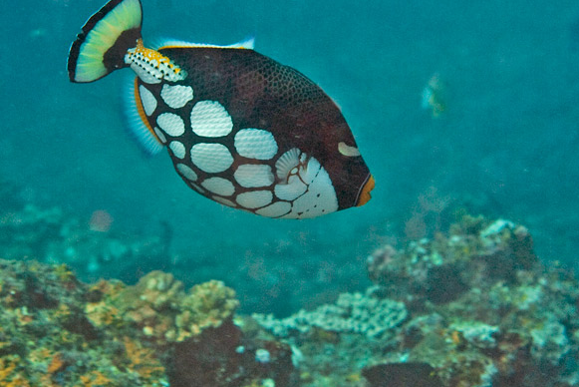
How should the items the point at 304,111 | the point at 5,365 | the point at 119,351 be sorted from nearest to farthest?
the point at 304,111 → the point at 5,365 → the point at 119,351

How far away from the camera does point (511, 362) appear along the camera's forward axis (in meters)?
3.97

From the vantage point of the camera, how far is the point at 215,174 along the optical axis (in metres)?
1.54

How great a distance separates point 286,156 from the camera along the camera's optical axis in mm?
1443

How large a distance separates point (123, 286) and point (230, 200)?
108 inches

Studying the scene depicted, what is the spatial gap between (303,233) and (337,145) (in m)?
13.1

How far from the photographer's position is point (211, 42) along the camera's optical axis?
5.21ft

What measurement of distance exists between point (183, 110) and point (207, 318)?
2547 millimetres

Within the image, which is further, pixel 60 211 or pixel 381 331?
pixel 60 211

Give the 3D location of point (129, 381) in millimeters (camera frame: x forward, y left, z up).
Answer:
(2997, 979, -1140)

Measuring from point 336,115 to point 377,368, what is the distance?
3.17 meters

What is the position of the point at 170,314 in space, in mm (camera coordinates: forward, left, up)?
(3797, 930, -942)

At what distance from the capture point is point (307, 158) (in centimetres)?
144

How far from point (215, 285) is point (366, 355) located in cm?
162

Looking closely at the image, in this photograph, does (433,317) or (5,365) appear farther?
(433,317)

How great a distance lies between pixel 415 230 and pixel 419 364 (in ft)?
34.9

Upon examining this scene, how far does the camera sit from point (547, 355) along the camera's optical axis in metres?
4.13

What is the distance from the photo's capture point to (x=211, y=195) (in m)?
1.66

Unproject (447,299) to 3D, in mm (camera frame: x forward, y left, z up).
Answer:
(5977, -2010, -1332)

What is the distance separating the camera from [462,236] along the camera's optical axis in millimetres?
6211

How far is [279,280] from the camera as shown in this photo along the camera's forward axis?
39.0 ft

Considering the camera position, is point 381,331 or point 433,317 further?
point 381,331

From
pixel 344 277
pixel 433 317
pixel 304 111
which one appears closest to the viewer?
pixel 304 111
